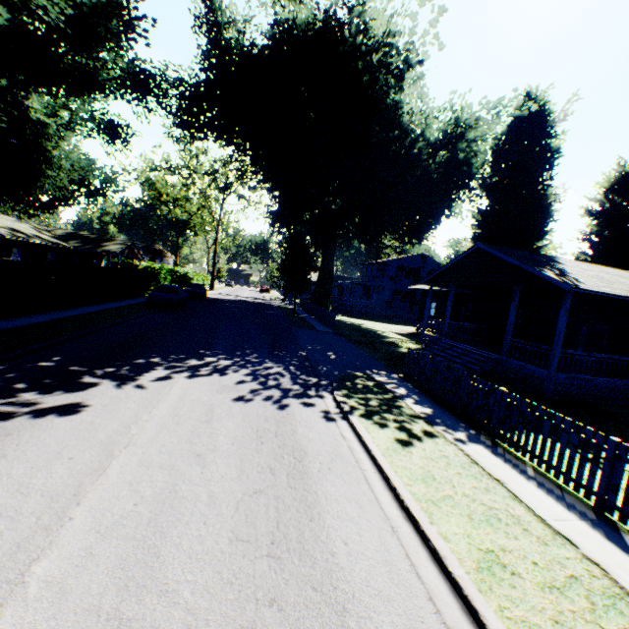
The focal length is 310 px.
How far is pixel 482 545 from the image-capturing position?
4062 millimetres

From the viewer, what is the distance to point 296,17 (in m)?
26.5

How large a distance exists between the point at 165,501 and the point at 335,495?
2.40 metres

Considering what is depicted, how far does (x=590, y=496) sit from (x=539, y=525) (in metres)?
1.77

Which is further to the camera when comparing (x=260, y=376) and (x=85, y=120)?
(x=85, y=120)

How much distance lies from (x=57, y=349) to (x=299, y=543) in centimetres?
1012

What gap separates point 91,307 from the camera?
18.1 metres

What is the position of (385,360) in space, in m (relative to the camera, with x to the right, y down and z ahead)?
(3.56, 2.29, 15.73)

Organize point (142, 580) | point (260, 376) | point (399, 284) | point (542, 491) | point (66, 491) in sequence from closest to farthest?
point (142, 580), point (66, 491), point (542, 491), point (260, 376), point (399, 284)

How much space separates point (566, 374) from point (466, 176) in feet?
58.1

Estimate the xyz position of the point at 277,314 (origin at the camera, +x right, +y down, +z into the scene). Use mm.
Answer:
(-3596, -48, 30688)

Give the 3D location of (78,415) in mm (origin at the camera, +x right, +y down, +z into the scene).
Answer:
(-4548, 1938, 6051)

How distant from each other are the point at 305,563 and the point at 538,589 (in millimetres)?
2633

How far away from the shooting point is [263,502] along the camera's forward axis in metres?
4.42

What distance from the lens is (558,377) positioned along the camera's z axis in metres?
12.7

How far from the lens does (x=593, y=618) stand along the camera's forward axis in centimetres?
328

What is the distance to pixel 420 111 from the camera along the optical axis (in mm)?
24203

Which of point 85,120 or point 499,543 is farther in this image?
point 85,120

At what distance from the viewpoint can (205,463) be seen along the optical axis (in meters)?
5.12

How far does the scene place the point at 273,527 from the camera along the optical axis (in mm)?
4004

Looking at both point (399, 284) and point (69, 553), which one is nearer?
point (69, 553)

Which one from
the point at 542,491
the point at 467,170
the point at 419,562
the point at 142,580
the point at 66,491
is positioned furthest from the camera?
the point at 467,170

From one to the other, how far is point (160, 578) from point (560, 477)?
7.35 metres
